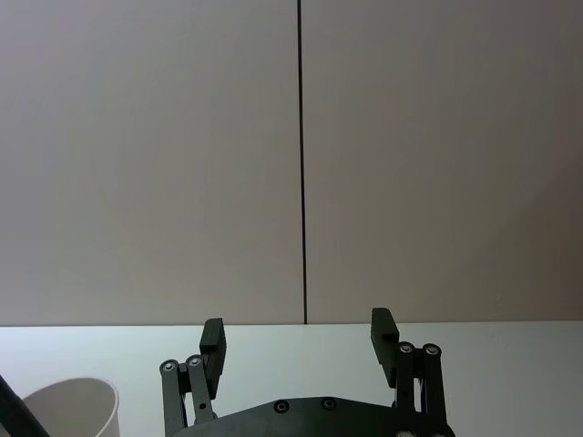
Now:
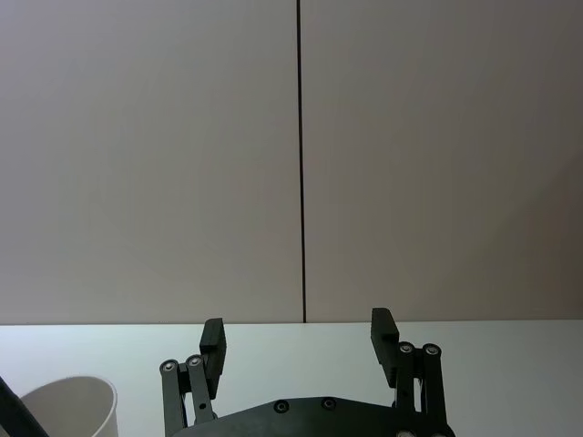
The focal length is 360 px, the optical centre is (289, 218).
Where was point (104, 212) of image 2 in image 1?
[105, 213]
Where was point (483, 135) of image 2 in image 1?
[483, 136]
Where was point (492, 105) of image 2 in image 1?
[492, 106]
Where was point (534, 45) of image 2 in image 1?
[534, 46]
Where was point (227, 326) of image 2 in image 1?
[228, 327]
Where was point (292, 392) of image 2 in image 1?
[293, 393]
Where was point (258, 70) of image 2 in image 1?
[258, 72]
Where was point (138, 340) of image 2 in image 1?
[139, 341]
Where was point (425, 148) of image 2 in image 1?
[426, 149]
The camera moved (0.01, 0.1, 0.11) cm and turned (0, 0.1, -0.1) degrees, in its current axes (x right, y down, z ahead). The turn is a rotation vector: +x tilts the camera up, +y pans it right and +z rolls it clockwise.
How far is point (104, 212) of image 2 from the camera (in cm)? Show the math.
Match in image 1: (105, 213)
Lens distortion: small
Without the rotation = (105, 213) rotated by (0, -0.1, 0.1) degrees = (104, 213)
Disparity in y = 213 - 212 = 1 px, too small to triangulate
Depth by eye: about 51.0 cm
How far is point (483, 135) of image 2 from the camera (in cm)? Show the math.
Match in image 1: (483, 136)
Lens distortion: small
Without the rotation = (483, 136) rotated by (0, -0.1, 0.1) degrees = (482, 136)
Disparity in x = 482 - 483 = -1 px, too small to triangulate
Depth by eye: about 45.2 cm
